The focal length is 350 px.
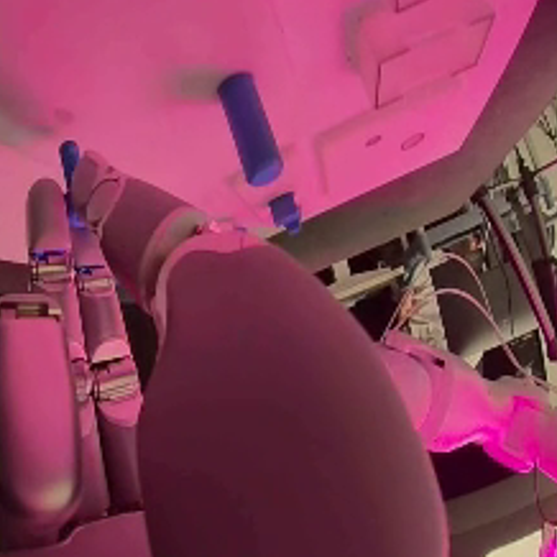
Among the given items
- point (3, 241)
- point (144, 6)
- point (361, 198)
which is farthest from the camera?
point (361, 198)

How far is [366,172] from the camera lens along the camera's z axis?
1.052 feet

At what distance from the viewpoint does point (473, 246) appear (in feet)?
4.657

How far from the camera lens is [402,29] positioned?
0.142 m

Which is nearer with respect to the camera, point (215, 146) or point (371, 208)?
point (215, 146)

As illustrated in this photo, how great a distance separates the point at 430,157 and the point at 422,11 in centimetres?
23.5

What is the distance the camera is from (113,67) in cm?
11.0

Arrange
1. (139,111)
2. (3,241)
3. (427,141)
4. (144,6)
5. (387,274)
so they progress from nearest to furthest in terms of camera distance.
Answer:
(144,6) < (139,111) < (3,241) < (427,141) < (387,274)

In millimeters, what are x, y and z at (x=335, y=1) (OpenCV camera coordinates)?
(30, -94, 135)

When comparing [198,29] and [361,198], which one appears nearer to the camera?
[198,29]

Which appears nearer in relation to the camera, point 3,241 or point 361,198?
point 3,241

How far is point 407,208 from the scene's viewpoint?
54.8cm

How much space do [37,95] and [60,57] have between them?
0.057ft

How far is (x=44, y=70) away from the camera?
0.092 m

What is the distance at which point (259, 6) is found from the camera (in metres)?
0.122

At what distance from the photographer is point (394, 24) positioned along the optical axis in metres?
0.140

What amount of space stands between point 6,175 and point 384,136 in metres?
0.251

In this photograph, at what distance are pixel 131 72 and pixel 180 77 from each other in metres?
0.022

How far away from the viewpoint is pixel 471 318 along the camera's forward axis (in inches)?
56.50

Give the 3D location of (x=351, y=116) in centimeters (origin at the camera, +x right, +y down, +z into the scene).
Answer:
(5.3, -8.7, 22.9)

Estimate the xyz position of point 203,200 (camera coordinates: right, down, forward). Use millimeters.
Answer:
(-55, -47, 250)

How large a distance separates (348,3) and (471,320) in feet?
5.085

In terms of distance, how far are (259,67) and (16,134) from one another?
0.366 feet
